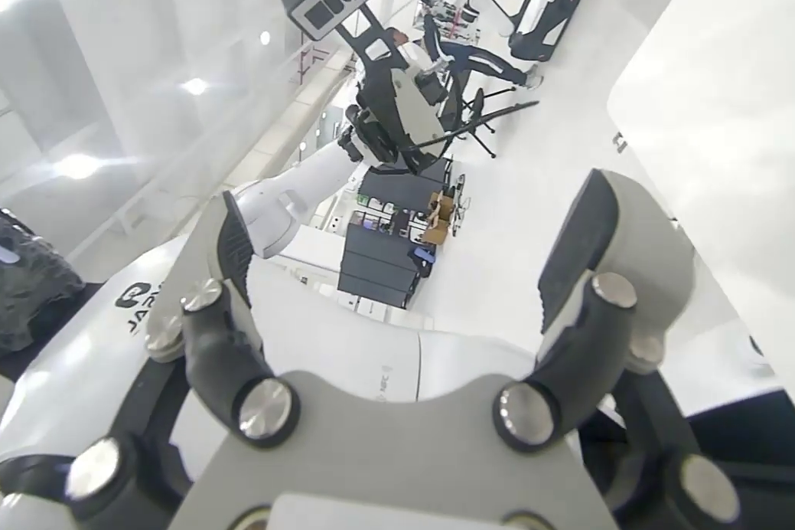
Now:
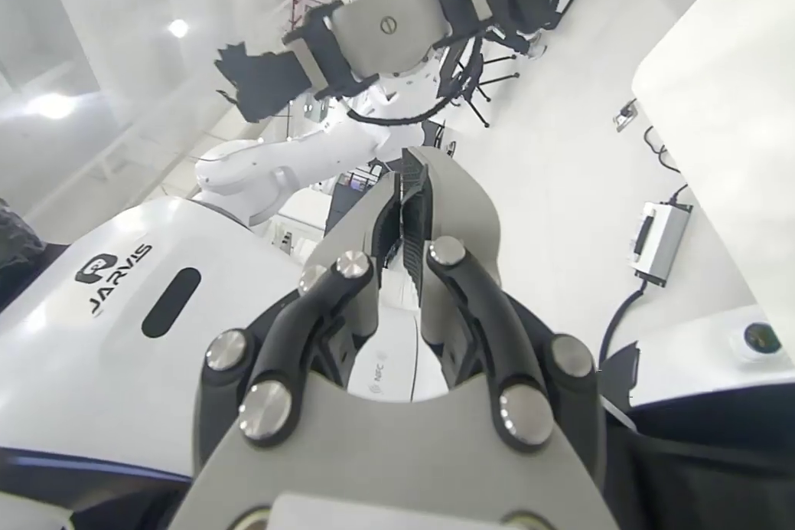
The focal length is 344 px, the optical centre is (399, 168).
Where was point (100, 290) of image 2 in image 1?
[137, 313]
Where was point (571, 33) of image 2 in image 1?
[566, 63]
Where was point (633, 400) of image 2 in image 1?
hidden
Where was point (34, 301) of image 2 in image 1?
[81, 326]
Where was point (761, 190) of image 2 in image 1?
[719, 190]
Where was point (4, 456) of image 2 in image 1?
[54, 464]
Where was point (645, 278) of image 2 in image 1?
hidden
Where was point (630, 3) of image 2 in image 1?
[616, 32]
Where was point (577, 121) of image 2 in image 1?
[579, 145]
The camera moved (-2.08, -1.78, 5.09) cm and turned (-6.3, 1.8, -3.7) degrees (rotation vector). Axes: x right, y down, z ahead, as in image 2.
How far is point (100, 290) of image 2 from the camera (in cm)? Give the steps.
Match in image 1: (137, 313)
Lens distortion: small
Corrected for the turn = (137, 313) rotated by (6.3, -1.8, 3.7) degrees = (122, 256)
Parallax in y = 256 - 290 = -34 px
Pixels from centre = 256 - 168 = 88 px
Depth = (focal length × move down - pixels from centre × move ahead) / parallax = (344 × (-1.78) - 88 × 5.09) / (-34) = (-612.32 - 447.92) / (-34) = -1060.24 / (-34) = 31.2 cm
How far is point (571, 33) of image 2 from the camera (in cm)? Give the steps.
Match in image 1: (566, 63)
Lens distortion: small
Corrected for the turn = (566, 63) rotated by (6.3, -1.8, 3.7) degrees = (567, 33)
Parallax in x = 567 - 571 = -4 px, too small to triangulate
Depth by eye ≈ 248.2 cm
